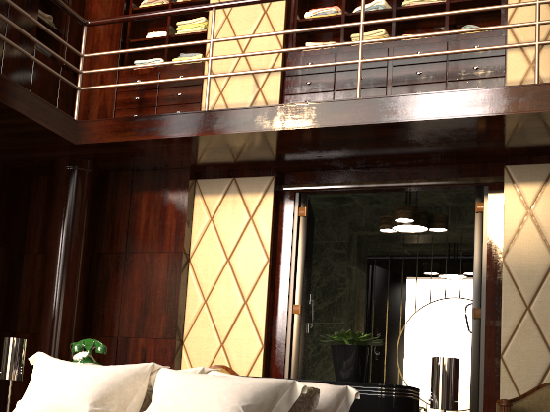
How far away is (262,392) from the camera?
8.88 ft

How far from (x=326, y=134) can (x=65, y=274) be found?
6.71 feet

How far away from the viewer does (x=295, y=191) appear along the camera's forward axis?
6115 mm

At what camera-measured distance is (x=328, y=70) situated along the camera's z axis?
618 cm

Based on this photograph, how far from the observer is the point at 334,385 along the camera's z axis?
3069 millimetres

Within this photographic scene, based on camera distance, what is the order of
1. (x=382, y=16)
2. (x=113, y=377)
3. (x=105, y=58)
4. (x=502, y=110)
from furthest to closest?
(x=105, y=58) > (x=382, y=16) > (x=502, y=110) > (x=113, y=377)

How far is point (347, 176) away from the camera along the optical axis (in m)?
6.01

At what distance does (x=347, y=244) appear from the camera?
24.4ft

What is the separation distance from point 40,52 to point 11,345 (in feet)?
11.2

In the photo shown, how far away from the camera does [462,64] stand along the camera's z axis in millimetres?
5863

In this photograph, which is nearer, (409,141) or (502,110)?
(502,110)

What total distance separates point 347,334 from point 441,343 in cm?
413

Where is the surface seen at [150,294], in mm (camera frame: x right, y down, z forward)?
(-874, 619, 6043)

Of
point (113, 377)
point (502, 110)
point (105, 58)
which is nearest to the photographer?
point (113, 377)

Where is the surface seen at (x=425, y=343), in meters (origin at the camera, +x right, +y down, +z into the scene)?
(1.25, 1.15, 7.34)

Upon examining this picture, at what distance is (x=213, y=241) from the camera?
6.08 m

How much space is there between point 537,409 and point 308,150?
6.79 feet

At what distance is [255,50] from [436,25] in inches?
50.1

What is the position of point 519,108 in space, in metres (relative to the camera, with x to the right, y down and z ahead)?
(1.29, -0.51, 4.85)

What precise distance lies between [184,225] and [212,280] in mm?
435

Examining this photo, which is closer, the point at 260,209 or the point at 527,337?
the point at 527,337

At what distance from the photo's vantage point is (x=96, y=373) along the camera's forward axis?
9.45ft

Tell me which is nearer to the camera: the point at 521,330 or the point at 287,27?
the point at 521,330
